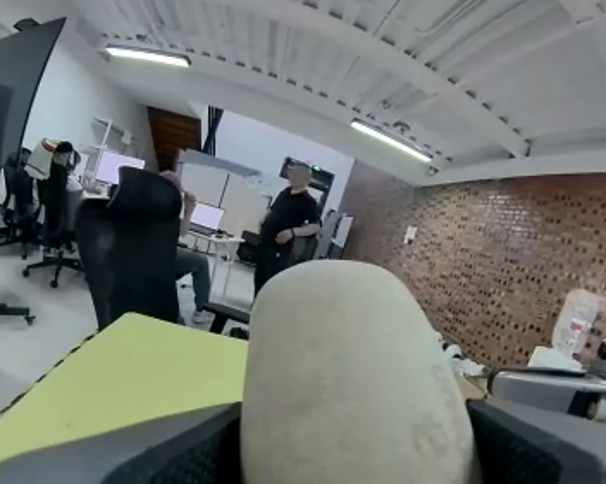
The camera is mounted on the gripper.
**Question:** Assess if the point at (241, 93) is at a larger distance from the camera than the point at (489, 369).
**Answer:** yes

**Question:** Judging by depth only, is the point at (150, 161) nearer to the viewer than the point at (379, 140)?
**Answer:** no

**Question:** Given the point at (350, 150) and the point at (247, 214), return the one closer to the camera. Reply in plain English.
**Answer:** The point at (350, 150) is nearer the lens.

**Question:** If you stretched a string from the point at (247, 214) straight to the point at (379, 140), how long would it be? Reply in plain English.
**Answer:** About 2.68 metres apart.

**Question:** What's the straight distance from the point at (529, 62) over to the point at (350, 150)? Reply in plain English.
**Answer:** 2.95 metres or so.

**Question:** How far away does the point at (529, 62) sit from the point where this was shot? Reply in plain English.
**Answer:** Estimated at 1.36 metres.

